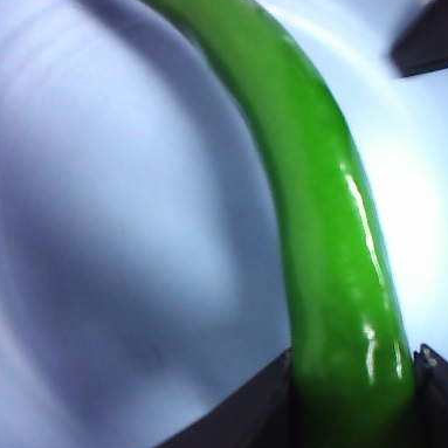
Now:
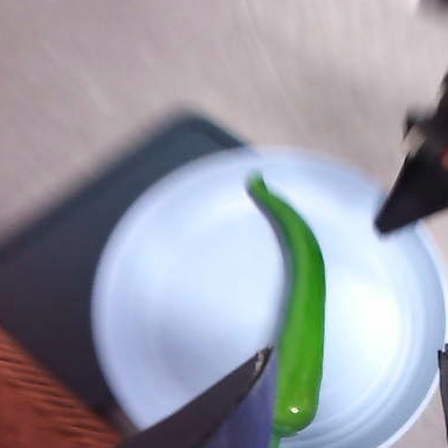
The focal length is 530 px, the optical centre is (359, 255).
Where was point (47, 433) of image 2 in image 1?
out of view
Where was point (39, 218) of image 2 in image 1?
out of view
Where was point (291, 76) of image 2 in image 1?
out of view
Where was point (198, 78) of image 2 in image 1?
out of view
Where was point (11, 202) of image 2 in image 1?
out of view
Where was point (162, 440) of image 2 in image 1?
on the gripper
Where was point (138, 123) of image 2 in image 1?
out of view
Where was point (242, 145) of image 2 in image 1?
out of view
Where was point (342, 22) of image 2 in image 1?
out of view
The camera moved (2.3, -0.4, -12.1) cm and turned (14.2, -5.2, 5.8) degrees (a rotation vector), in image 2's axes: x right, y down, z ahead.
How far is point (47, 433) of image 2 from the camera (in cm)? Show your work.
Same point in image 1: out of view, so can't triangulate
Depth by eye ≈ 31.4 cm
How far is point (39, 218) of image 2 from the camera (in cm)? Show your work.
Same point in image 1: out of view, so can't triangulate
Depth by eye ≈ 42.5 cm
